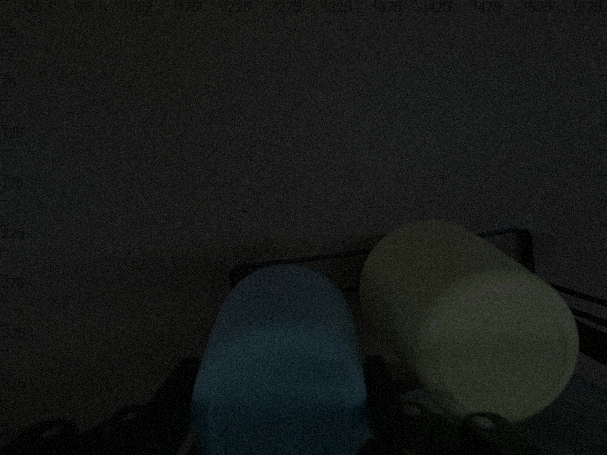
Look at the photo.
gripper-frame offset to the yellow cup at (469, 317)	2.7 inches to the right, 1.4 inches up, 1.3 inches back.
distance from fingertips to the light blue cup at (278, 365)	1.9 inches.
